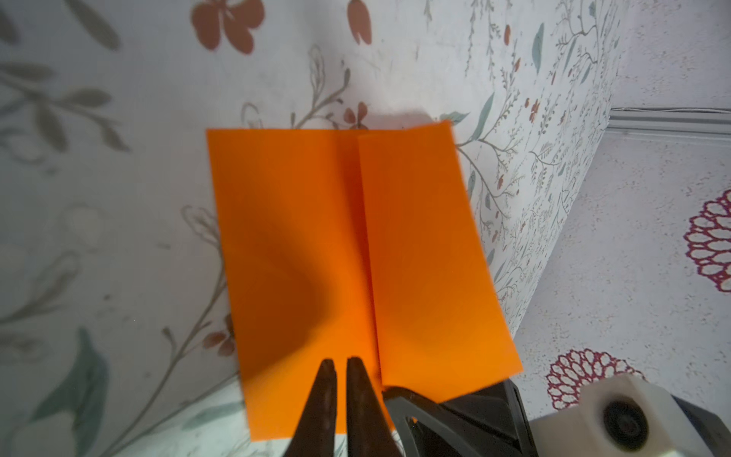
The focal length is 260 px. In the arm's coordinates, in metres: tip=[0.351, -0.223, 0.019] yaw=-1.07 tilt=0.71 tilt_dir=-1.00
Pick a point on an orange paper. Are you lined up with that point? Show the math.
Orange paper: at (288, 186)
Going straight down, the gripper lands at: (320, 350)
Error right in the picture: about -0.007 m
Error up in the picture: about 0.064 m
Picture right, in the arm's axes = (cos(yaw), sin(yaw)) = (cos(-1.07), sin(-1.07)) = (0.480, -0.877)
Picture up, in the arm's axes = (-sin(yaw), cos(yaw)) = (0.877, 0.480)
Move = error right * picture right + error up * picture up = -0.007 * (0.480, -0.877) + 0.064 * (0.877, 0.480) = (0.053, 0.037) m
New position = tip + move = (0.351, -0.223) + (0.053, 0.037) = (0.404, -0.186) m
Length of the move = sqrt(0.053^2 + 0.037^2) = 0.065 m
Lined up (within 0.02 m)? 0.065 >= 0.02, so no
